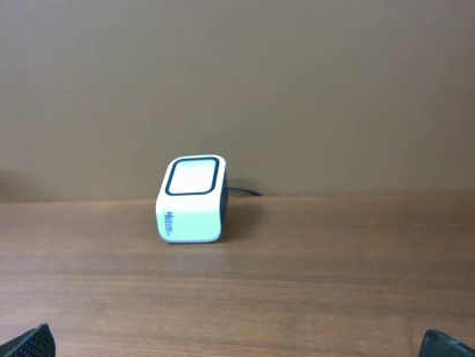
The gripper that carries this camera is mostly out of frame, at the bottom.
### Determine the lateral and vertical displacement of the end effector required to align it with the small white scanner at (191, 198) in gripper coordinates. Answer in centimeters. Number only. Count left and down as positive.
(+6.3, +12.7)

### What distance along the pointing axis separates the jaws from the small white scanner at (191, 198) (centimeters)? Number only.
39.5

